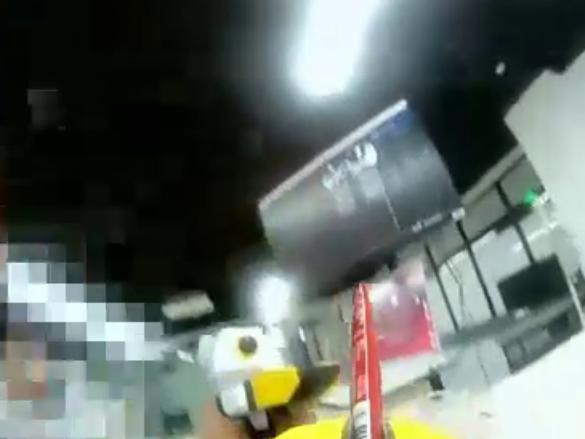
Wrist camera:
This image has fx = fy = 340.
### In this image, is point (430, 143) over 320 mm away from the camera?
Yes

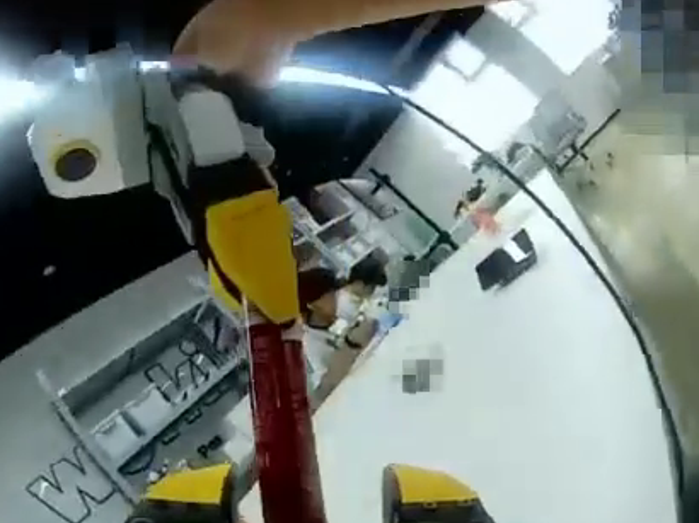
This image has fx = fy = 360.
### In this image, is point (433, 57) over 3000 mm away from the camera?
Yes

